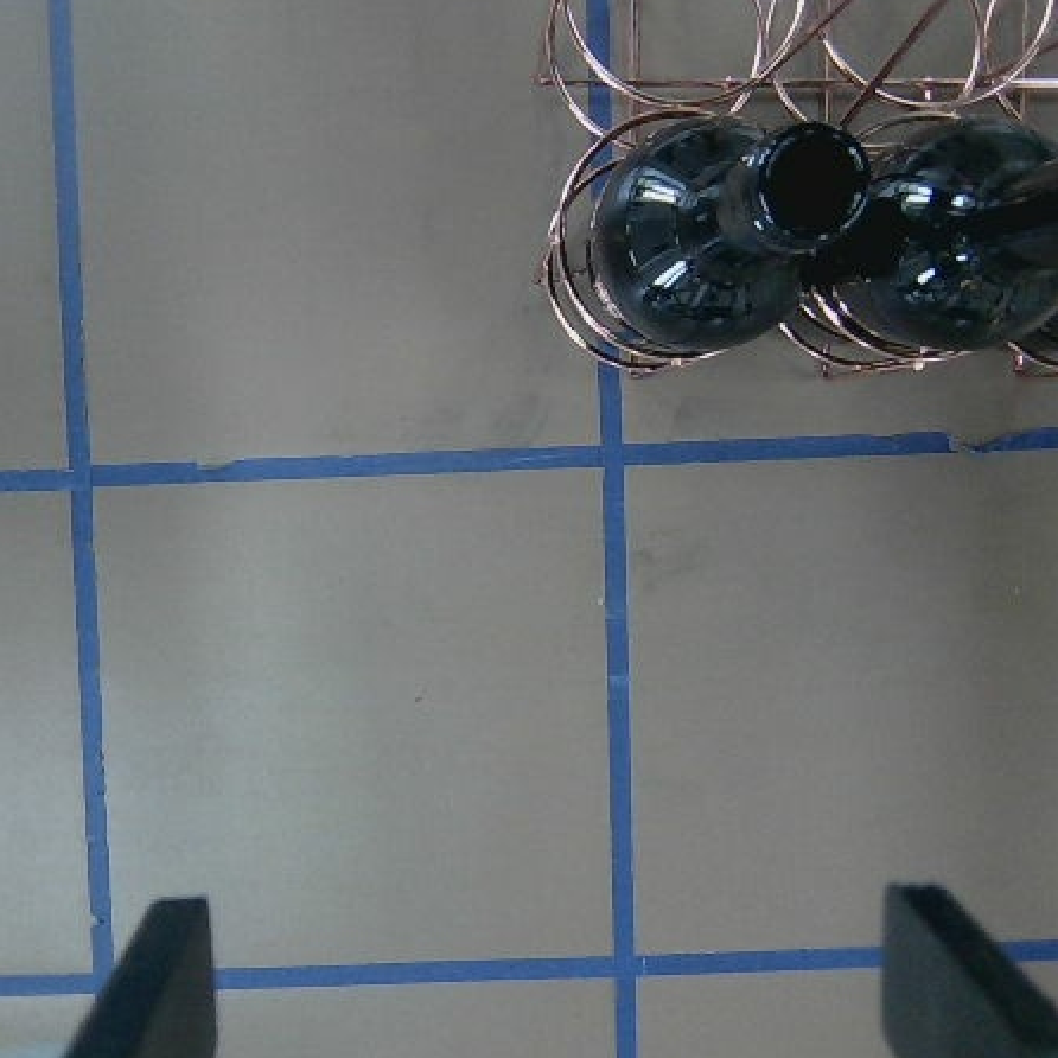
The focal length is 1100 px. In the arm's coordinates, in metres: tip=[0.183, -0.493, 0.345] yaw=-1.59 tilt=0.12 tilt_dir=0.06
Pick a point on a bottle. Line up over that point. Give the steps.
Bottle: at (667, 283)
Going straight down, the gripper lands at: (494, 643)
Offset right in the image ≈ 0.052 m
Offset up in the image ≈ 0.127 m
Image right, in the arm's axes = (cos(yaw), sin(yaw)) = (cos(-1.59), sin(-1.59)) = (-0.019, -1.000)
Image up, in the arm's axes = (-sin(yaw), cos(yaw)) = (1.000, -0.019)
Move = offset right · image right + offset up · image up = 0.052 · (-0.019, -1.000) + 0.127 · (1.000, -0.019) = (0.126, -0.054) m
Goal = tip + move = (0.183, -0.493) + (0.126, -0.054) = (0.309, -0.547) m
Distance to move = √(0.126² + (-0.054)²) = 0.137 m
Lined up before moving (within 0.02 m)? 0.137 ≥ 0.02, so no
